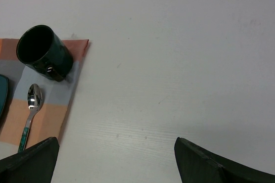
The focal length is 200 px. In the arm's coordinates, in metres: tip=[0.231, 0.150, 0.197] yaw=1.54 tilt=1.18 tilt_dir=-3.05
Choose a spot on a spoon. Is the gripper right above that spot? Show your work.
Spoon: at (31, 107)
Spot straight below the gripper: (151, 160)
Offset right in the picture ≈ -0.253 m
Offset up in the picture ≈ 0.117 m
Picture right, in the arm's axes = (cos(yaw), sin(yaw)) = (cos(1.54), sin(1.54)) = (0.031, 1.000)
Picture up, in the arm's axes = (-sin(yaw), cos(yaw)) = (-1.000, 0.031)
Move = offset right · picture right + offset up · picture up = -0.253 · (0.031, 1.000) + 0.117 · (-1.000, 0.031) = (-0.125, -0.249) m
New position = tip + move = (0.231, 0.150) + (-0.125, -0.249) = (0.106, -0.099) m
Distance to move = √((-0.125)² + (-0.249)²) = 0.279 m
Lined up (within 0.02 m)? 0.279 ≥ 0.02, so no
